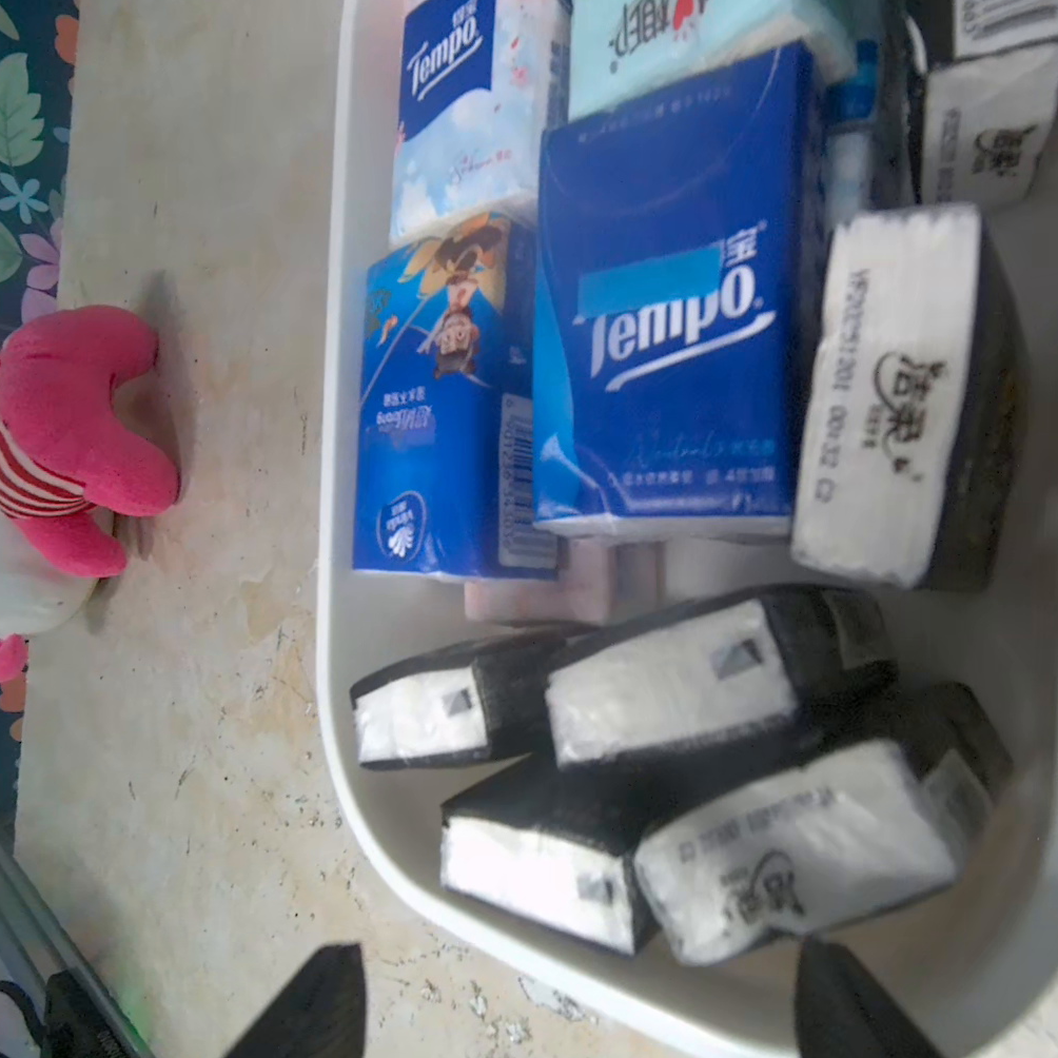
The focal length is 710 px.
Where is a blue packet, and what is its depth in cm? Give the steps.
Position in the image: (445, 405)
Edges: (455, 229), (455, 578)
Apparent size = 578 - 229 = 349 px
Actual size ≈ 7.1 cm
Depth = focal length × actual size / apparent size = 710 × 7.1 / 349 = 14.4 cm
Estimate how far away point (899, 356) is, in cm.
9.7
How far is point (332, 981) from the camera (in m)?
0.085
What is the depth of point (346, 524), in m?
0.178
